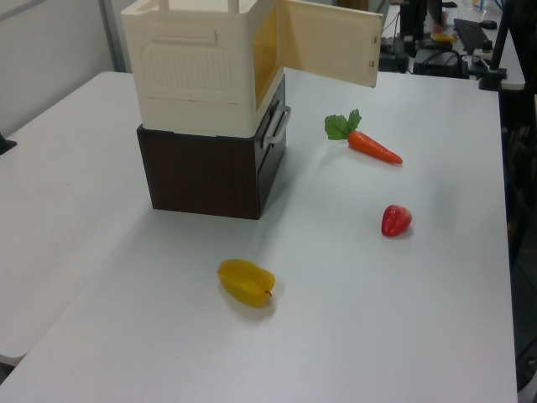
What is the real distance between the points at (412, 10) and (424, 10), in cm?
9.4
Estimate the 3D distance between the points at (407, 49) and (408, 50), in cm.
0.3
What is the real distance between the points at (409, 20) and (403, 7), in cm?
2.8
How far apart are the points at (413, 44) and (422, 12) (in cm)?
8.7
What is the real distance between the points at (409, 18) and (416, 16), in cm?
3.7
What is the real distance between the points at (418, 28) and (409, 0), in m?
0.113
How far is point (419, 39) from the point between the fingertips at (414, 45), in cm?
4.4
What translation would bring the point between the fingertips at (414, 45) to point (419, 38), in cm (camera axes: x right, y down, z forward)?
2.1, -2.5, 2.8
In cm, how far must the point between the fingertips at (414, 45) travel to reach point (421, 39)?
4.4
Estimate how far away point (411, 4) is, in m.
1.008
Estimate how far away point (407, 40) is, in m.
1.058
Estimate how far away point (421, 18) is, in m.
1.110
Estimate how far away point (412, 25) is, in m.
1.022
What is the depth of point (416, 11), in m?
1.048
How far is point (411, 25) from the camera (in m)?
1.021
